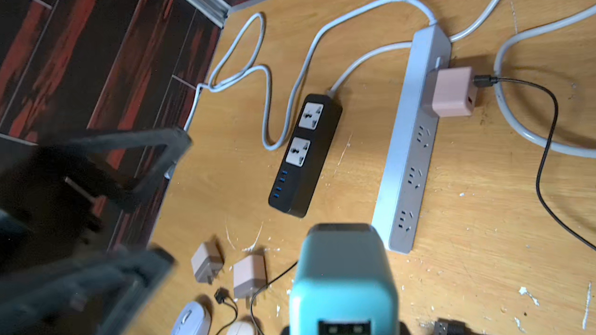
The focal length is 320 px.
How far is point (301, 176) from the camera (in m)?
0.413
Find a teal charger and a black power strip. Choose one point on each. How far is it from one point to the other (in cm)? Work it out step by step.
Teal charger: pixel (345, 325), depth ≈ 7.4 cm
Black power strip: pixel (320, 114), depth ≈ 42.4 cm
Gap in the image plane ≈ 9.8 cm
Depth gap = 42.4 − 7.4 = 35.0 cm
Total distance = √(gap in the image plane² + depth gap²) = √(9.8² + 35.0²) = 36.3 cm
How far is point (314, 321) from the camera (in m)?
0.074
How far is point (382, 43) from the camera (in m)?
0.437
